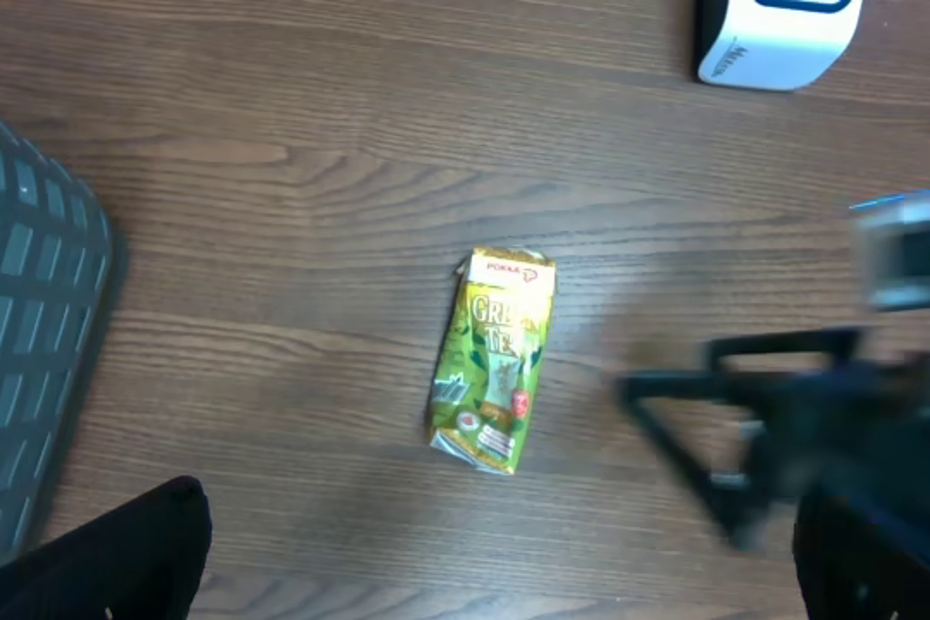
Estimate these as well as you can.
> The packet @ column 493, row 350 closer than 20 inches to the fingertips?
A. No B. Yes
B. Yes
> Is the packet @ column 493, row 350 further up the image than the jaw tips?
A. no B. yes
B. yes
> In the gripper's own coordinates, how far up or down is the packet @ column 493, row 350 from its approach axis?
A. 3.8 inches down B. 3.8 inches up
A. 3.8 inches down
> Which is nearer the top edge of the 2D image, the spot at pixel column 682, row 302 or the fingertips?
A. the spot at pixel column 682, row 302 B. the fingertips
A. the spot at pixel column 682, row 302
